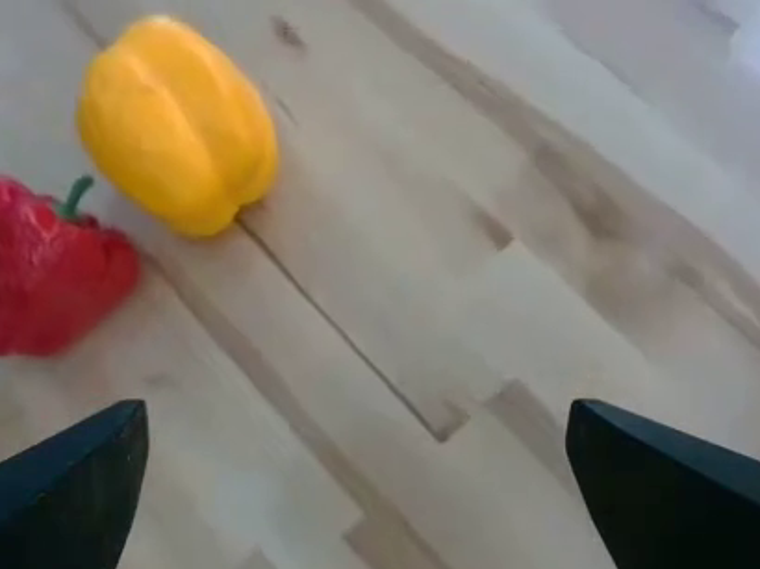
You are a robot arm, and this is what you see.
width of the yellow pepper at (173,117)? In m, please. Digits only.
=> 0.080
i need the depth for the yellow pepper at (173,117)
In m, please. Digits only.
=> 0.227
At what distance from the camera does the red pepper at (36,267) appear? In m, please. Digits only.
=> 0.233
